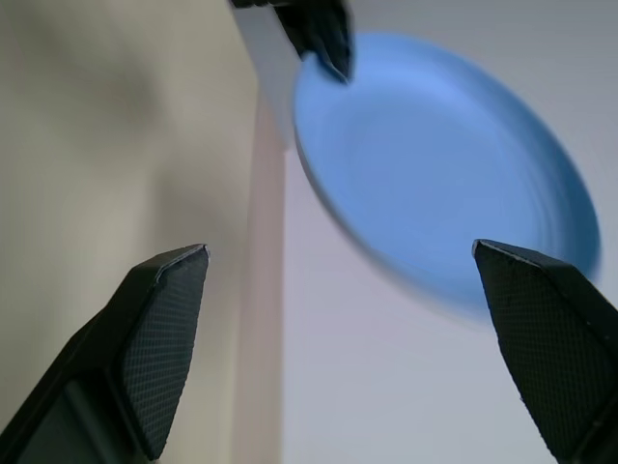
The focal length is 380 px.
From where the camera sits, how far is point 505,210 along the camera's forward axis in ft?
0.793

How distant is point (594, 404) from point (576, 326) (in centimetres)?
1.2

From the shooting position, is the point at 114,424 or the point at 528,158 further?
the point at 528,158

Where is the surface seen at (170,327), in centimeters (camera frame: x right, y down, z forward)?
(-2.6, 1.9, 7.5)

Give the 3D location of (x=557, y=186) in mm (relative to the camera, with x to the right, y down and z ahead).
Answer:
(170, -31, 254)

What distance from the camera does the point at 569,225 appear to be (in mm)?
240

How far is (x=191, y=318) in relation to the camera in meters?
0.088

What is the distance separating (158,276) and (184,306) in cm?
1.3

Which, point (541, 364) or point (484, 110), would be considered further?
point (484, 110)

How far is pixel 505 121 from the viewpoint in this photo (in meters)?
0.277

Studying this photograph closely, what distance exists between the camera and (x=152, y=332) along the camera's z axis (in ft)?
0.221

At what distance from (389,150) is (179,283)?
0.187 m

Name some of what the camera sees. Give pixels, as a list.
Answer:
- blue plate [438,174]

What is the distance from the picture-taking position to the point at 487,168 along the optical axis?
256mm

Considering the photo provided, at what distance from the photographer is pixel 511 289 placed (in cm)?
8.5

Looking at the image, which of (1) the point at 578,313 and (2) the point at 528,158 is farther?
(2) the point at 528,158

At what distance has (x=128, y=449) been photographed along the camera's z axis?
0.064 meters
